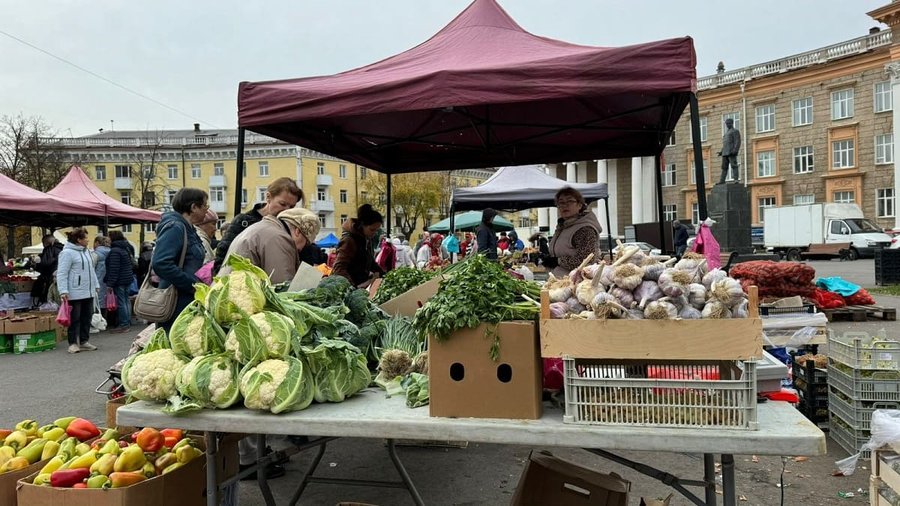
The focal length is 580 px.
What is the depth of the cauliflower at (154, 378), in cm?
237.1
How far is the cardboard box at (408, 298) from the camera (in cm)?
335.5
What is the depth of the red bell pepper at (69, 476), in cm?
243.4
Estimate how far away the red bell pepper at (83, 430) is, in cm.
306.8
